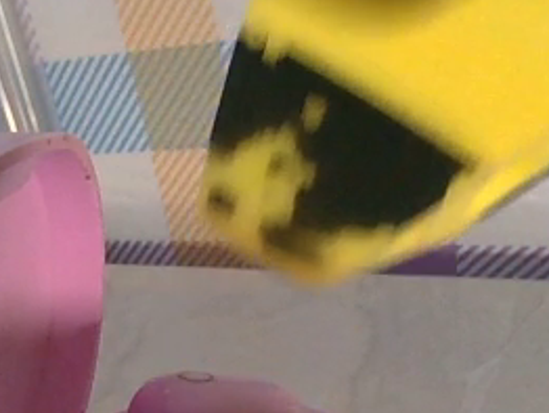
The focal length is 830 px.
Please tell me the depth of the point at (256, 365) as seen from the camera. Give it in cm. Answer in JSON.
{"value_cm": 52.9}
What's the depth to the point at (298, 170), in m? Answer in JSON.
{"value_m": 0.080}
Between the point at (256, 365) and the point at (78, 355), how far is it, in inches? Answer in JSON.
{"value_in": 17.2}
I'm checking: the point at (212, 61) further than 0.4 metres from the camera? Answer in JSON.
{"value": true}
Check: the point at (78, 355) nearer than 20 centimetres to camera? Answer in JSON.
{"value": true}
